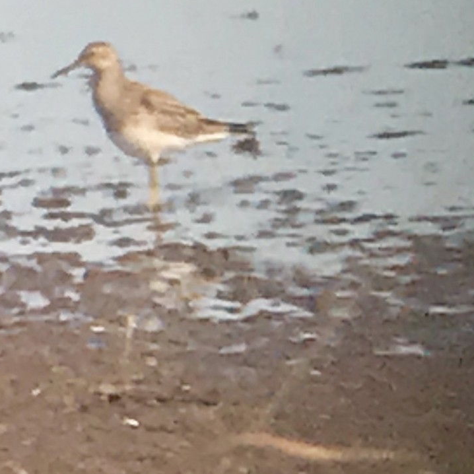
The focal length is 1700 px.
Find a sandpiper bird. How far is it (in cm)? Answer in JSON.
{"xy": [144, 113], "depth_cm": 163.3}
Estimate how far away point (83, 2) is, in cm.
169.3
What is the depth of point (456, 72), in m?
1.632
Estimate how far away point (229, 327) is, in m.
1.517
